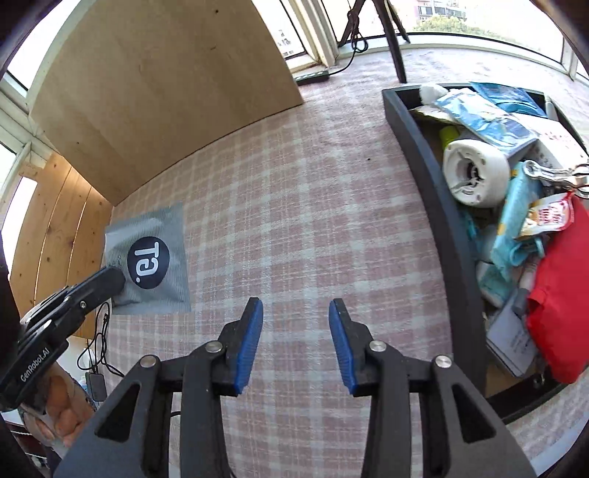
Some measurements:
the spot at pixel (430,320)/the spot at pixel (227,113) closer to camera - The spot at pixel (430,320).
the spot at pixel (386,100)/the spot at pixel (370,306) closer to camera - The spot at pixel (370,306).
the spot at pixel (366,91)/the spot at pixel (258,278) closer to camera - The spot at pixel (258,278).
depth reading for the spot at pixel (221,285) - 9.0 inches.
